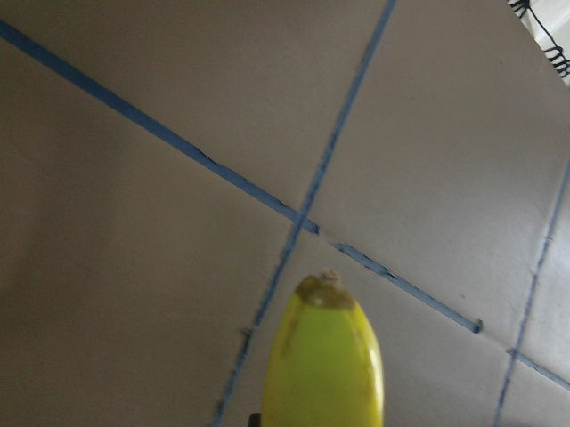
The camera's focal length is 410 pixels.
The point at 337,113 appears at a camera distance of 16.0 in.
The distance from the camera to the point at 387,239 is 17.6 in.
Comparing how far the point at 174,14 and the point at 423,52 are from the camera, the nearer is the point at 174,14.
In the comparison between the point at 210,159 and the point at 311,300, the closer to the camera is the point at 311,300.
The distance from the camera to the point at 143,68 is 12.3 in.
